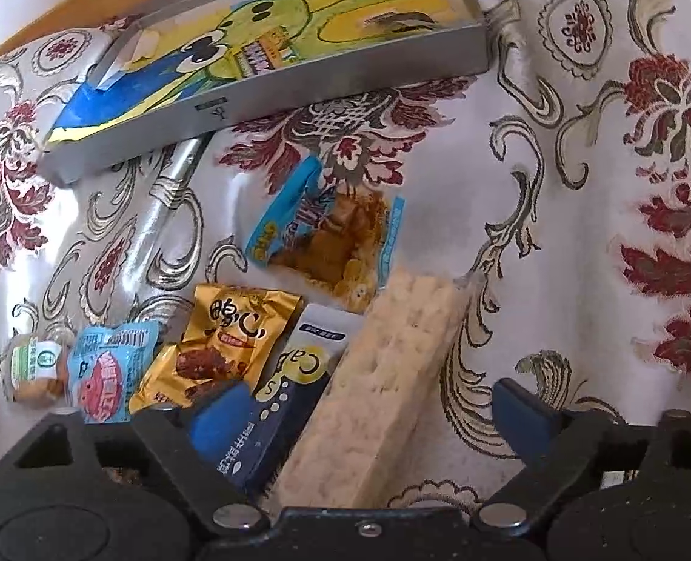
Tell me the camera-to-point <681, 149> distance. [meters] 0.157 metres
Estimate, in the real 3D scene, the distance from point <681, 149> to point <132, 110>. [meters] 0.417 metres
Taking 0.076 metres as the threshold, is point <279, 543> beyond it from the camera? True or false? false
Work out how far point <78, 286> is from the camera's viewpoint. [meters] 0.295 metres
